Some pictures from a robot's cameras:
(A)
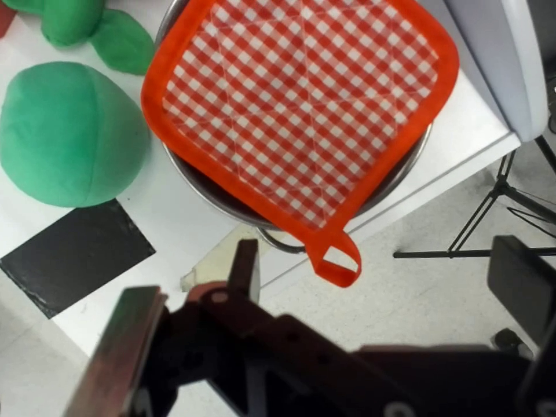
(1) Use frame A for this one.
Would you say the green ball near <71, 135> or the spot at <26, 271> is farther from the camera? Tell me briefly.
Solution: The more distant is the spot at <26, 271>.
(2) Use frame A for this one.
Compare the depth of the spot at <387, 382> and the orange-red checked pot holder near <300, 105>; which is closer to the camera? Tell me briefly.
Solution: The spot at <387, 382>, it seems.
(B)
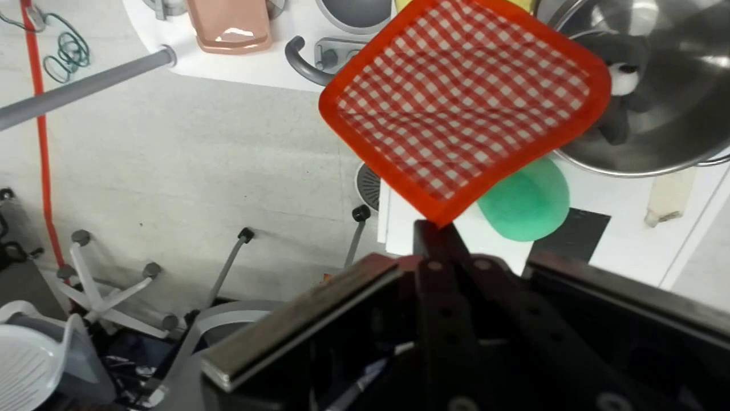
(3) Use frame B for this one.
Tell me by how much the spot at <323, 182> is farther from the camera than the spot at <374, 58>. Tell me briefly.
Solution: It's 125 centimetres farther away.
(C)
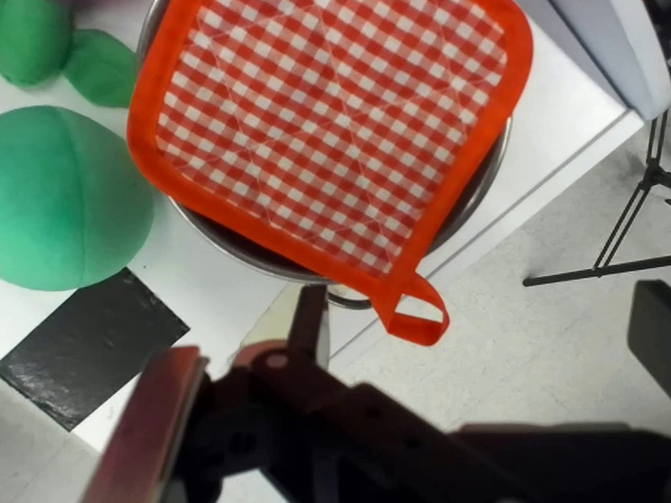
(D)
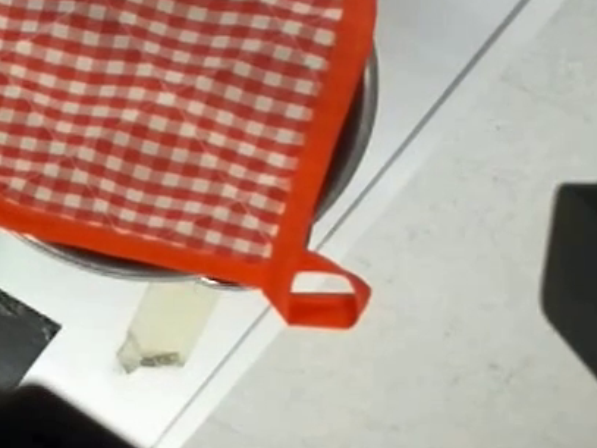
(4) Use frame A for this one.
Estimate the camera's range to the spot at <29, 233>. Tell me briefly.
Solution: I'd estimate 27 centimetres.
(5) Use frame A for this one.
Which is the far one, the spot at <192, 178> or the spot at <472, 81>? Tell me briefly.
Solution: My answer is the spot at <472, 81>.
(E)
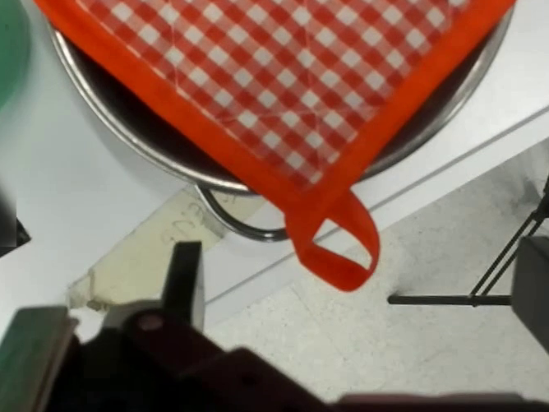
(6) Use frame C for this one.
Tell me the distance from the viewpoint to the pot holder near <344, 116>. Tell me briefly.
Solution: Somewhere near 18 centimetres.
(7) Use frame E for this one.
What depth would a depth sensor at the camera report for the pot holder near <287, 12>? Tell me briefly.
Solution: 15 centimetres from the camera.
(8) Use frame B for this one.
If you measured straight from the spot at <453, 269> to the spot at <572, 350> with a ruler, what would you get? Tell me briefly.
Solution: About 5 centimetres, straight-line.
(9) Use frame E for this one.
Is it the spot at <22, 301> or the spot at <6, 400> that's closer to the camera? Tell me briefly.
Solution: The spot at <6, 400>, by the look of it.
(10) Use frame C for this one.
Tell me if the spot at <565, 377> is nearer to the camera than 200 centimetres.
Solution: Yes.
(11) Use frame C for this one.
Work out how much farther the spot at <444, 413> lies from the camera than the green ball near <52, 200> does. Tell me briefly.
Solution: 116 centimetres more distance.
